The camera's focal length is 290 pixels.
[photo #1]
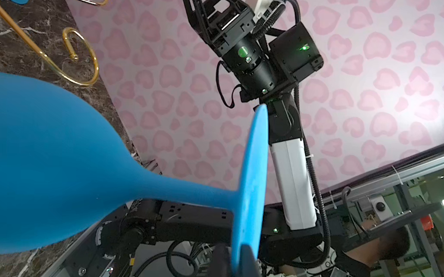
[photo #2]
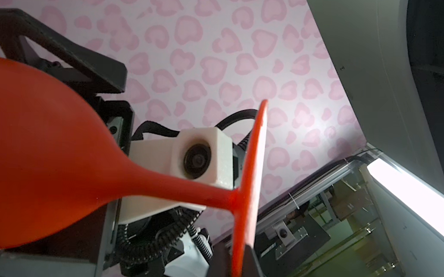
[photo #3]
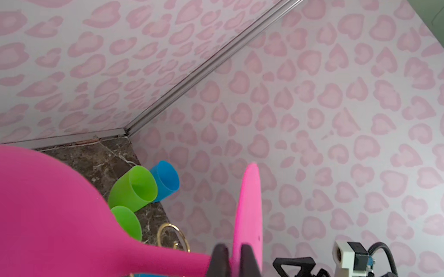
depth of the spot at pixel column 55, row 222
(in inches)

About 5 in

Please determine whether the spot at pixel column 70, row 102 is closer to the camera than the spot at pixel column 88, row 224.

No

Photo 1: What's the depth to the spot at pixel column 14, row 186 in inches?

About 5 in

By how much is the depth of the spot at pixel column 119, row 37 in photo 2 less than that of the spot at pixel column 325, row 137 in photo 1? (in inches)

6 in

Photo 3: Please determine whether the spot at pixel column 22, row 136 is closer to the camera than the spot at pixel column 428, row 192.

Yes

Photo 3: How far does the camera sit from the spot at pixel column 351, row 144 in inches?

About 34 in

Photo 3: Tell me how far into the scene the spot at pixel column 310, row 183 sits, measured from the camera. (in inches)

About 36 in

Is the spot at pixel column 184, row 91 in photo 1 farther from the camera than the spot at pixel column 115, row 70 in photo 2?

Yes

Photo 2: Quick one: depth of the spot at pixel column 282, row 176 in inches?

About 35 in

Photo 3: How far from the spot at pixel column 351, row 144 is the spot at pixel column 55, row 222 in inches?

About 34 in

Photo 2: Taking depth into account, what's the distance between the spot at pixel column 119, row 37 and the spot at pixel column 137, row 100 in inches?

About 6 in

